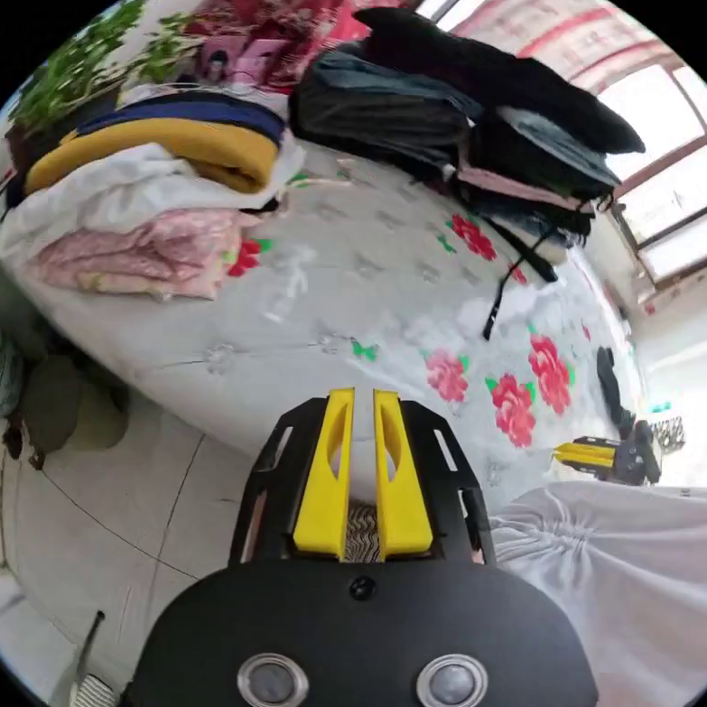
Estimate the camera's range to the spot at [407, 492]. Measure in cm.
7 centimetres, roughly.

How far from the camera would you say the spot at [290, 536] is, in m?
Close to 0.06 metres.

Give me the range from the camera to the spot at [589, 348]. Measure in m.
Roughly 0.66 metres from the viewpoint.

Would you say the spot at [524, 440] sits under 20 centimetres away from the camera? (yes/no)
no

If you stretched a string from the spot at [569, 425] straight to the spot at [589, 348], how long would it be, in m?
My estimate is 0.45 metres.

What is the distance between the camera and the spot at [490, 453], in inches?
It's about 12 inches away.

